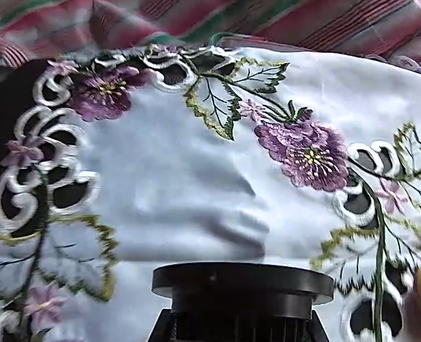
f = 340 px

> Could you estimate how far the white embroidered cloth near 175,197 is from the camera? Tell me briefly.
Approximately 17.3 centimeters.
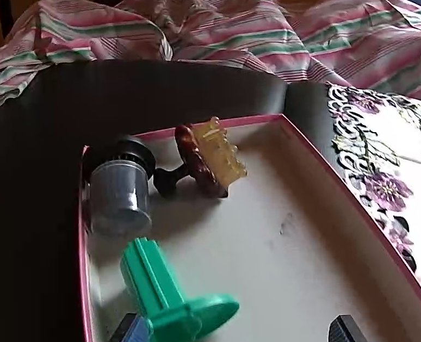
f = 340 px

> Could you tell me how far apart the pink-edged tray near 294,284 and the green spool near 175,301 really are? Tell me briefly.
About 8.6 centimeters apart.
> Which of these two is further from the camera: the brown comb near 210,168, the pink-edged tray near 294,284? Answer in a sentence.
The more distant is the brown comb.
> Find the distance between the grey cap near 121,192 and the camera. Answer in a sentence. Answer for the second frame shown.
The grey cap near 121,192 sits about 21.9 centimeters away.
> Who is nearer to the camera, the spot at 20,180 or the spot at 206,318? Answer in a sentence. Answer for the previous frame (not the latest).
The spot at 206,318 is in front.
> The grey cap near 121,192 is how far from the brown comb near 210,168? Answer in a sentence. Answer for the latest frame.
It comes to 6.5 centimeters.
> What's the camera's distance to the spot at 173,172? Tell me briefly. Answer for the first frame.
18.3 centimeters or so.
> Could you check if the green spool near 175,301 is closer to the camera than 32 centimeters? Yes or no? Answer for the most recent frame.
Yes.
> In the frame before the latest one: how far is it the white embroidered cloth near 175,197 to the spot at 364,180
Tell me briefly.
Just about 12.3 centimeters.
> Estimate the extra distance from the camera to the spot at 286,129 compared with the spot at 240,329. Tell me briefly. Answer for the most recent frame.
Close to 12.8 centimeters.
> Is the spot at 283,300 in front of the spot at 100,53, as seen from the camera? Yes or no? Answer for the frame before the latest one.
Yes.
